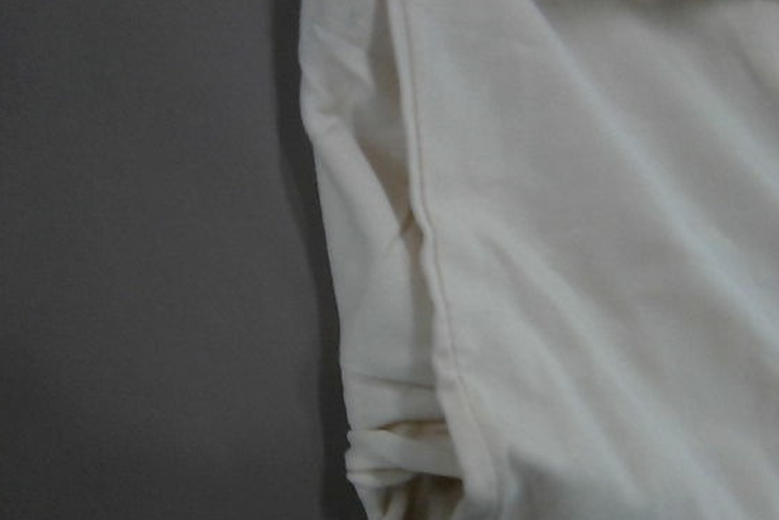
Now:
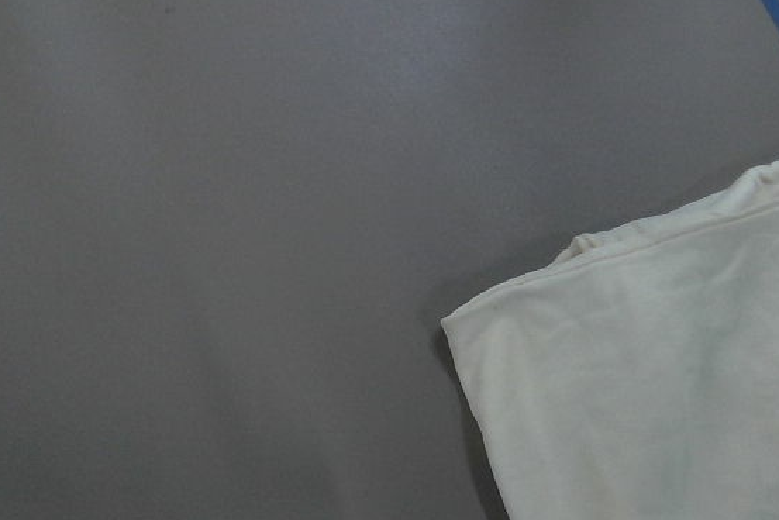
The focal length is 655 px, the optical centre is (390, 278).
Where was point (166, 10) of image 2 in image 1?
out of view
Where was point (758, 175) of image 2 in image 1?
out of view
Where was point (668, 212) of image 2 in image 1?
out of view
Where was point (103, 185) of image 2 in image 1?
out of view
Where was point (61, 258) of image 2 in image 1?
out of view
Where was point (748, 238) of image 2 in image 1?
out of view
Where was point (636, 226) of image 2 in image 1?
out of view
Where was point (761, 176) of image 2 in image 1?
out of view
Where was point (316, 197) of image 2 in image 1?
out of view
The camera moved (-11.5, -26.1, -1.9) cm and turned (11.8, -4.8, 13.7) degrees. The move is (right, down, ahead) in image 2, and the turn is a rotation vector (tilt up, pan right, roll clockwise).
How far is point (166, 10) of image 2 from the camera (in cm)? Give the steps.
In image 1: out of view, so can't triangulate
Depth ≈ 28.6 cm
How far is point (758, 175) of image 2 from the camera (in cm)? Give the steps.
In image 1: out of view, so can't triangulate
Depth ≈ 28.8 cm
